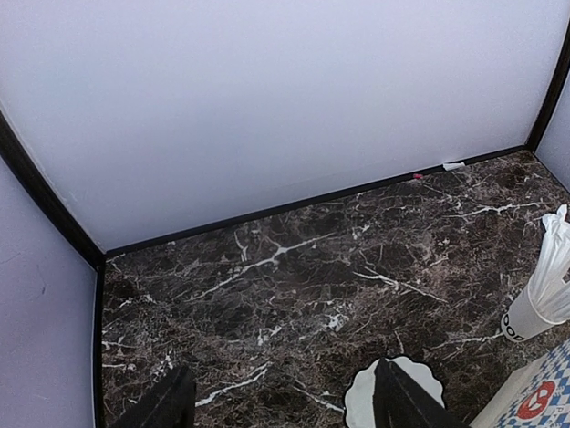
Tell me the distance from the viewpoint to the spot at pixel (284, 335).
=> 452 mm
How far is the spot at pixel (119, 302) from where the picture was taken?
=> 503 mm
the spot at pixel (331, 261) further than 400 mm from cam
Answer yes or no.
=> yes
